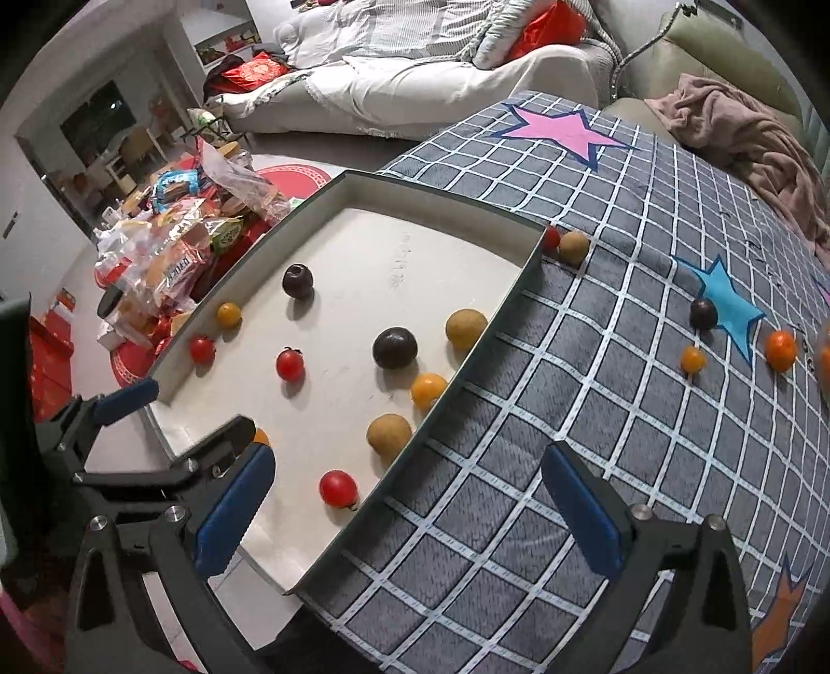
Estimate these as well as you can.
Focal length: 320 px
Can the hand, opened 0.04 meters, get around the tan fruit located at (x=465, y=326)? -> Yes
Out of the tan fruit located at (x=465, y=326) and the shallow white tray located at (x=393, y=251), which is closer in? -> That's the tan fruit.
